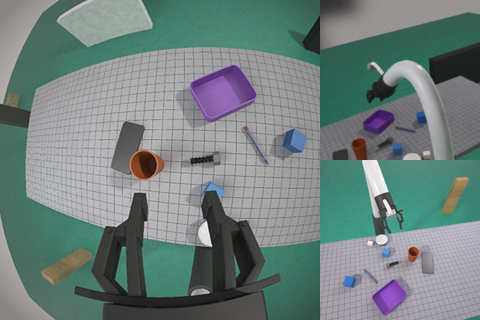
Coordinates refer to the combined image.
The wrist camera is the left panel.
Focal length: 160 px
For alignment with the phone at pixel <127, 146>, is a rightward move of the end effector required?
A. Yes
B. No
B
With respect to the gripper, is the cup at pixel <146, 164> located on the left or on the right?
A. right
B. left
B
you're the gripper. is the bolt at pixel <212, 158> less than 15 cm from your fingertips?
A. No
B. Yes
A
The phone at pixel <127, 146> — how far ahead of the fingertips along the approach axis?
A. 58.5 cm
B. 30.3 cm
B
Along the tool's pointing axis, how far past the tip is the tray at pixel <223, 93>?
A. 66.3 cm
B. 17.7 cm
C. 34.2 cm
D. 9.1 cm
C
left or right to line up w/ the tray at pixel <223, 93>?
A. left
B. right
B
